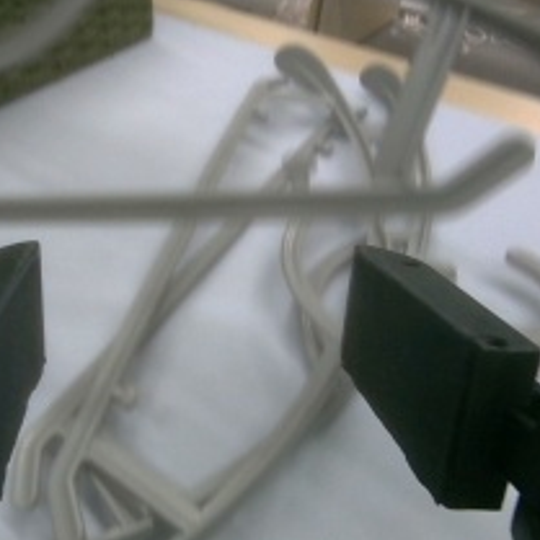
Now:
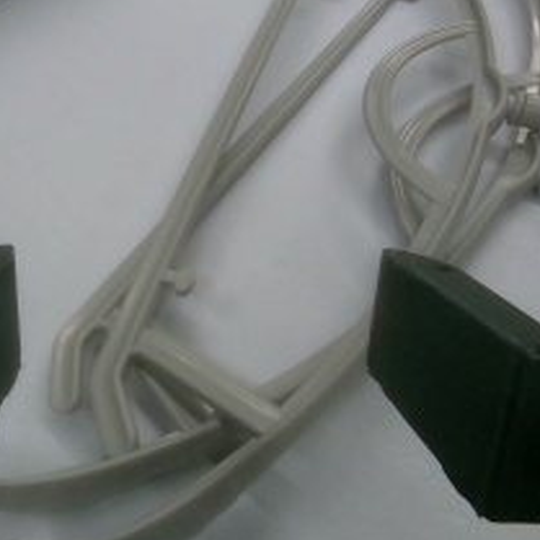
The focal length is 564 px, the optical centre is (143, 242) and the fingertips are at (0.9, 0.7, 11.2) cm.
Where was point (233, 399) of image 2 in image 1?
[164, 501]
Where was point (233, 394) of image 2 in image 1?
[164, 497]
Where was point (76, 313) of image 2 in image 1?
[37, 421]
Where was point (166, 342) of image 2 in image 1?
[112, 450]
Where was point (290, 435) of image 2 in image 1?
[209, 532]
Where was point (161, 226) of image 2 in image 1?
[112, 346]
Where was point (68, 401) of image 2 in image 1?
[28, 499]
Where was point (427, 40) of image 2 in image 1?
[336, 187]
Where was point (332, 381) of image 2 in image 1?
[245, 486]
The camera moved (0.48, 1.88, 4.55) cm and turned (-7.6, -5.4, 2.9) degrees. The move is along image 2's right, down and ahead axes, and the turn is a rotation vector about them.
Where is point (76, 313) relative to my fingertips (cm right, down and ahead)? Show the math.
In image 1: (37, 421)
Lens distortion: small
With the camera's turn undone = (37, 421) rotated by (7.6, 5.4, -2.9) degrees = (101, 343)
Shift in y = 343 - 313 = 30 px
Pixels from centre = 343 - 242 = 101 px
Depth = (focal length * move down - pixels from centre * move ahead) / shift = (564 * 1.88 - 101 * 4.55) / 30 = (1060.32 - 459.55) / 30 = 600.77 / 30 = 20.0 cm
Right of the camera = (x - centre x) * depth / focal length = (76 - 143) * 20.0 / 564 = -2.4 cm
Down from the camera = (y - centre y) * depth / focal length = (313 - 242) * 20.0 / 564 = 2.5 cm
Offset = (right, down, depth) - fingertips = (-2.4, 2.5, 20.0) - (0.9, 0.7, 11.2) = (-3.3, 1.8, 8.8) cm
If I closed now, would that point be between the fingertips? no
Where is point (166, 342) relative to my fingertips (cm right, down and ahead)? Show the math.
In image 1: (112, 450)
Lens distortion: small
With the camera's turn undone = (112, 450) rotated by (7.6, 5.4, -2.9) degrees = (174, 368)
Shift in y = 368 - 342 = 26 px
Pixels from centre = 368 - 242 = 126 px
Depth = (focal length * move down - pixels from centre * move ahead) / shift = (564 * 1.88 - 126 * 4.55) / 26 = (1060.32 - 573.3) / 26 = 487.02 / 26 = 18.7 cm
Right of the camera = (x - centre x) * depth / focal length = (166 - 143) * 18.7 / 564 = 0.8 cm
Down from the camera = (y - centre y) * depth / focal length = (342 - 242) * 18.7 / 564 = 3.3 cm
Offset = (right, down, depth) - fingertips = (0.8, 3.3, 18.7) - (0.9, 0.7, 11.2) = (-0.1, 2.6, 7.5) cm
If I closed now, would that point be between the fingertips? no
